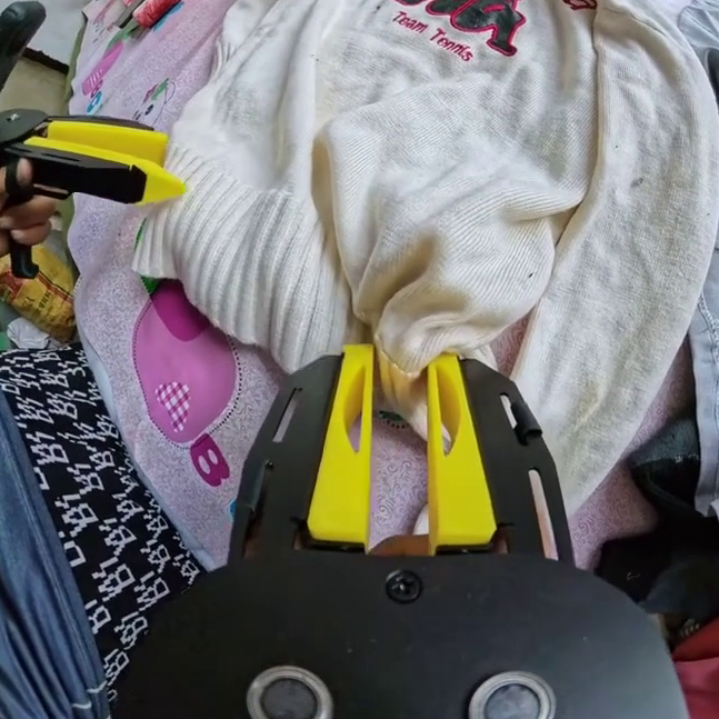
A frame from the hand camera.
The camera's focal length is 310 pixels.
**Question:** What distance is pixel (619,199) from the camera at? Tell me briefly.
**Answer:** The depth at pixel (619,199) is 157 mm.

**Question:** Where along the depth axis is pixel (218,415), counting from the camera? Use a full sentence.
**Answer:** From where the picture was taken, pixel (218,415) is about 288 mm away.

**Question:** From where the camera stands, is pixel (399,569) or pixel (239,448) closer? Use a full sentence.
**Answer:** In the comparison between pixel (399,569) and pixel (239,448), the closer to the camera is pixel (399,569).

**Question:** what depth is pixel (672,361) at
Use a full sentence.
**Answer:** In this image, the depth of pixel (672,361) is roughly 179 mm.

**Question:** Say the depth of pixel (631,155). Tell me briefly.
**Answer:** The depth at pixel (631,155) is 144 mm.

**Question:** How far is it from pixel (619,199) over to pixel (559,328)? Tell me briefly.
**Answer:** The Euclidean distance from pixel (619,199) to pixel (559,328) measures 111 mm.

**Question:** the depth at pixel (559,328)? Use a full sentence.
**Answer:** From where the picture was taken, pixel (559,328) is about 192 mm away.

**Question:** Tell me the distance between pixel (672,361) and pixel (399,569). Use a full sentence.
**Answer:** The real-world distance between pixel (672,361) and pixel (399,569) is approximately 291 mm.

